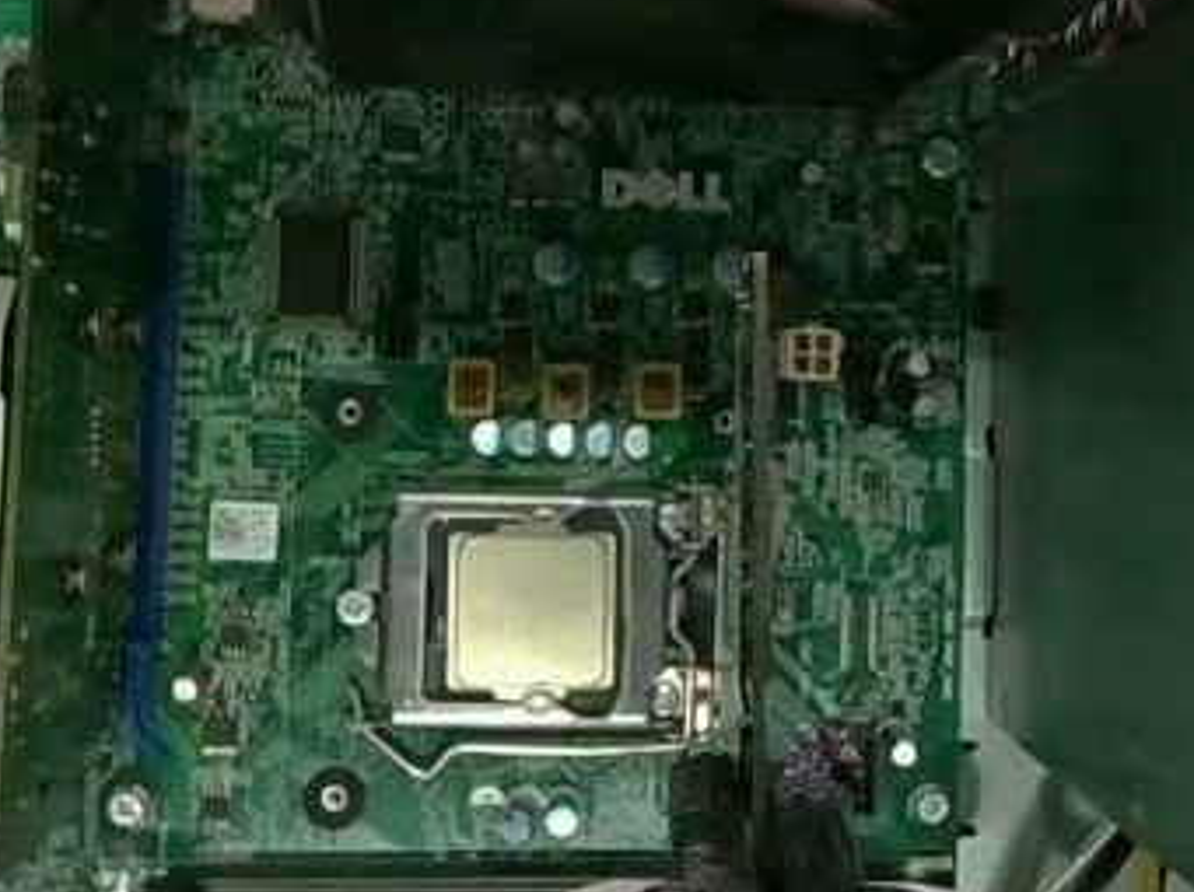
**Is the motherboard seen at <246, 529> sitting left or right of the CPU socket in the photo?**
Left

**Is the CPU socket more than 0.04 metres wide from edge to edge? Reply YES or NO.**
YES

